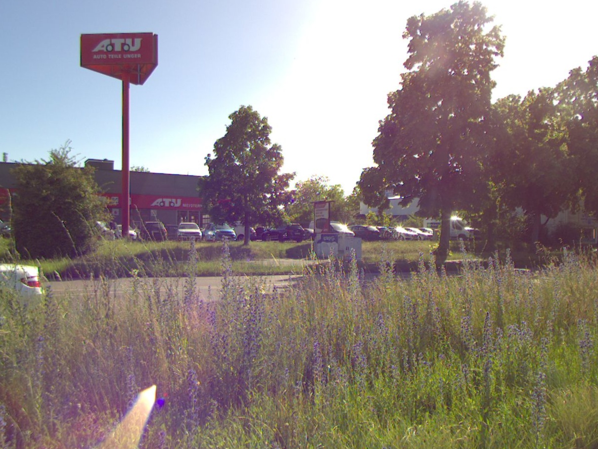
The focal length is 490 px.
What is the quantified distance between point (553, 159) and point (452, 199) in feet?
24.0

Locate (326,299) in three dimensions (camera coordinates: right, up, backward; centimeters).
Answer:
(27, -73, -495)

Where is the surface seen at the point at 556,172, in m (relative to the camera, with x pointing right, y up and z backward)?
(17.40, 3.41, -34.28)

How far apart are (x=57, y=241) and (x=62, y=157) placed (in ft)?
15.4

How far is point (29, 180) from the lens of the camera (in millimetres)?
25328

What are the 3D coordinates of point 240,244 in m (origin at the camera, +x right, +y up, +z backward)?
(-3.84, -1.26, -31.12)

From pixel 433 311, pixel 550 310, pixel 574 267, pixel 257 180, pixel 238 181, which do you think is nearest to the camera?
pixel 433 311

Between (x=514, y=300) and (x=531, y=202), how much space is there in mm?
35841

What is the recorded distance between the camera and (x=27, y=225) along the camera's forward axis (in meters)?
26.2

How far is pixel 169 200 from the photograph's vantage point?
5713cm

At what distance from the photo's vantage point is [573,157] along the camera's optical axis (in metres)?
35.0

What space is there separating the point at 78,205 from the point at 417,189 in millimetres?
21223

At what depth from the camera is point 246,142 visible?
102ft

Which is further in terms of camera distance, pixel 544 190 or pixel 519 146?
pixel 544 190

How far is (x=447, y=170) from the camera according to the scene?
3304 cm

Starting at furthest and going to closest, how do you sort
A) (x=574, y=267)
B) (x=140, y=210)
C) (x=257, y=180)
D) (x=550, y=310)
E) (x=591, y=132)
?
(x=140, y=210) > (x=591, y=132) > (x=257, y=180) > (x=574, y=267) > (x=550, y=310)

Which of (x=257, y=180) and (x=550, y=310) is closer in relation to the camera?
(x=550, y=310)

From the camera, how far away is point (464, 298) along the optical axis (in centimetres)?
539

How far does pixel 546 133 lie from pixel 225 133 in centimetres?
2595

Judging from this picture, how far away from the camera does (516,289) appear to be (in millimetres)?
6896

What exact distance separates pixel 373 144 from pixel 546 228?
35818 millimetres

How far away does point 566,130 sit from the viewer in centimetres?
3902

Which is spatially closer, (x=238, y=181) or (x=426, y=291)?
(x=426, y=291)
